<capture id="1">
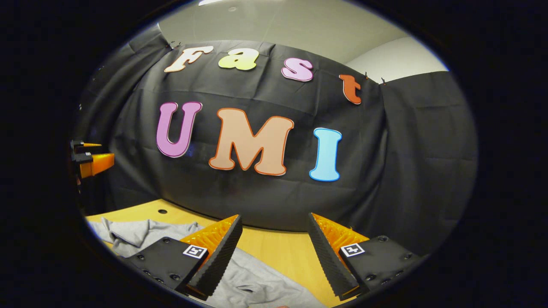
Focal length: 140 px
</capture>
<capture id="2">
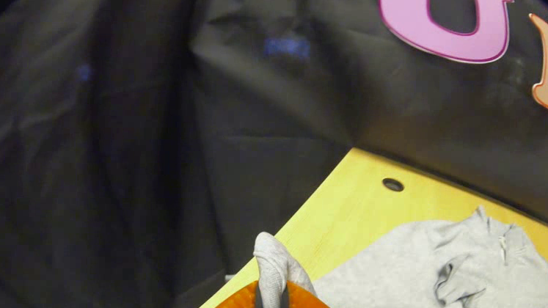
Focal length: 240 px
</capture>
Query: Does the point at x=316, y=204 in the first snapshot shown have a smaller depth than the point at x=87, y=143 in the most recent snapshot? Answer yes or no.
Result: no
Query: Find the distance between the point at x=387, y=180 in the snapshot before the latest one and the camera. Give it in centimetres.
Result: about 62.8 centimeters
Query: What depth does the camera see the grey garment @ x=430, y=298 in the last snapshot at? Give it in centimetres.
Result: about 19.4 centimeters
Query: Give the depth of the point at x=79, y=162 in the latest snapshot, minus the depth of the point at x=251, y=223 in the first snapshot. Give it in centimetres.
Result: -35.3 centimeters
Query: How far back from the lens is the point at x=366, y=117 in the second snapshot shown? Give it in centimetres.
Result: about 52.2 centimeters
